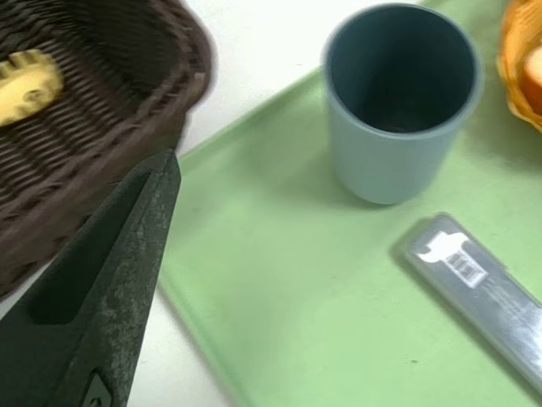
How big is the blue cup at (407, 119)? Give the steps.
Actual size ≈ 10.6 cm
Edge pixels: (398, 4), (414, 196)
Size in pixels = sqrt((414 - 398)^2 + (196 - 4)^2) = 193 px
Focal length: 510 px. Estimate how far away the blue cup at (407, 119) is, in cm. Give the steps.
Distance = focal length * actual size / size in pixels = 510 * 10.6 / 193 = 28.0 cm
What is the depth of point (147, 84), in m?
0.322
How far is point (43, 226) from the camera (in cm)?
22.8
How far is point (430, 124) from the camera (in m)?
0.303
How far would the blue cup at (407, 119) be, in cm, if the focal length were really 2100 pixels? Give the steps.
Distance = focal length * actual size / size in pixels = 2100 * 10.6 / 193 = 115.3 cm
